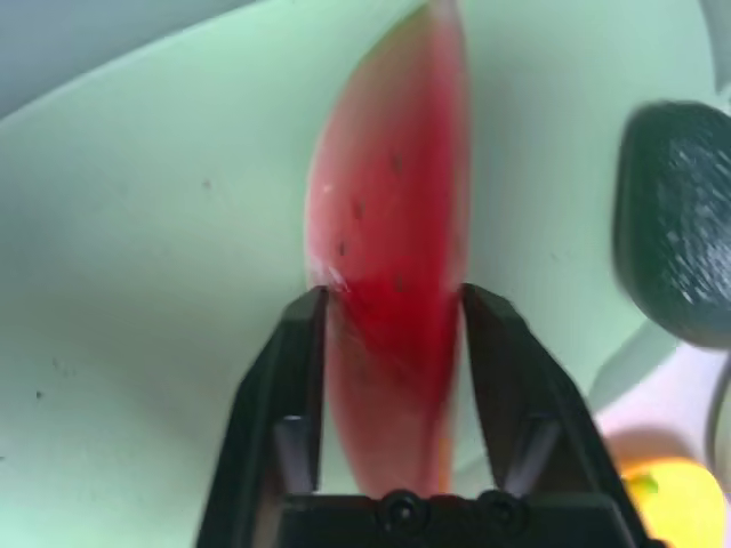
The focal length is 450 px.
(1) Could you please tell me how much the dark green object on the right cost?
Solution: I'm afraid I can't tell its price from the photo.
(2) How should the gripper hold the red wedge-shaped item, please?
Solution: Gently, with a light, steady grip.
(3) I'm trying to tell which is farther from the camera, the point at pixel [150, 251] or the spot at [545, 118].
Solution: The spot at [545, 118].
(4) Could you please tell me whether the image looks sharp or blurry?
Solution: It looks somewhat blurry.
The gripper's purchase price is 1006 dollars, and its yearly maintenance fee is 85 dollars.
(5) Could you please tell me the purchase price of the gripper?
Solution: It is 1006 dollars.
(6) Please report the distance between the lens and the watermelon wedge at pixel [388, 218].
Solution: 11.3 cm.
